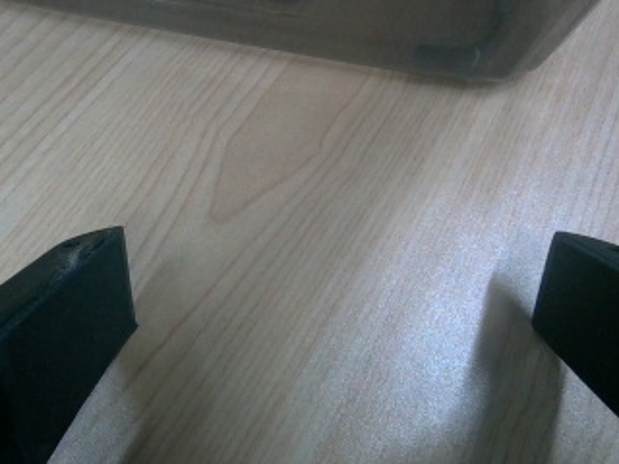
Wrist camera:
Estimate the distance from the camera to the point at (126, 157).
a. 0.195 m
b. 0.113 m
b
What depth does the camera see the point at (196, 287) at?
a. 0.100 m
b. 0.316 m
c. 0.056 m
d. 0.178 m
a
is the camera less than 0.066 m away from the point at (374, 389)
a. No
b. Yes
a
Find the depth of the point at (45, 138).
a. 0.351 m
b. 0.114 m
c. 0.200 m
b
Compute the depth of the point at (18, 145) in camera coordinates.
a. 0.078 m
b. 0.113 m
b
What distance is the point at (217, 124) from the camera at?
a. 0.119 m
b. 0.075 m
a
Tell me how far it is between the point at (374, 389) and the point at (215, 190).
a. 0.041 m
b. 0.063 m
b
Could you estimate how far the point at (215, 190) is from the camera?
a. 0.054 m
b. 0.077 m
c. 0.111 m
c
